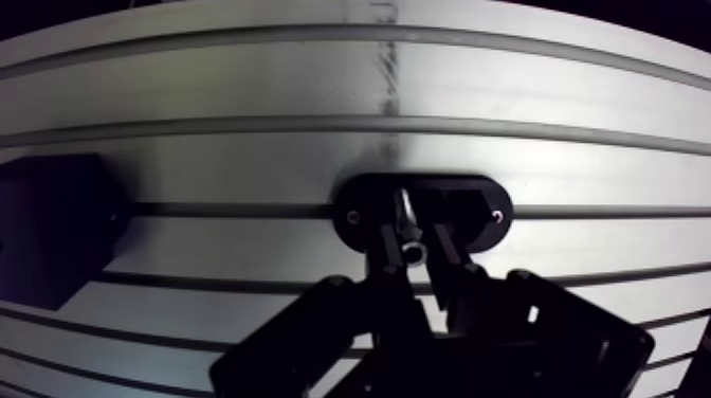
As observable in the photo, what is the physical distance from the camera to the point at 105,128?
0.734 ft

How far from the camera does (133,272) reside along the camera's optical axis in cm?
24.7

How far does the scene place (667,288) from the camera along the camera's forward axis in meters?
0.248

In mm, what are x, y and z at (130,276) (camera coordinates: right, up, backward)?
(-146, -51, -254)

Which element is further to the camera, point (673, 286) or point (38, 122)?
point (673, 286)

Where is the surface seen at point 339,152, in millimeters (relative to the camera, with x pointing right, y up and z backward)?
(-1, 28, -223)

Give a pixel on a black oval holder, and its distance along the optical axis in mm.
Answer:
(482, 217), 218 mm

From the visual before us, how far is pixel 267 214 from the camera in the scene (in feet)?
0.783

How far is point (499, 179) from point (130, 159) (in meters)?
0.223

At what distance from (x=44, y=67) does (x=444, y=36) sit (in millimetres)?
259

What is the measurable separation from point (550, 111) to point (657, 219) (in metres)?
0.130

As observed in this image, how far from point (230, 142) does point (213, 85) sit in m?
0.034

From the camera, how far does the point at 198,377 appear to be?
270 mm

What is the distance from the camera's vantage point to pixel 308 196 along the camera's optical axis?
0.755ft

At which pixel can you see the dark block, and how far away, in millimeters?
(49,228), 173 millimeters

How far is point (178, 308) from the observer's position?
254mm

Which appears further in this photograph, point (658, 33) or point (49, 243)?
point (658, 33)

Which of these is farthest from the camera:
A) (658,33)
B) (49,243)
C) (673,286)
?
(673,286)

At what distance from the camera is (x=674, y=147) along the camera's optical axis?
0.726 feet
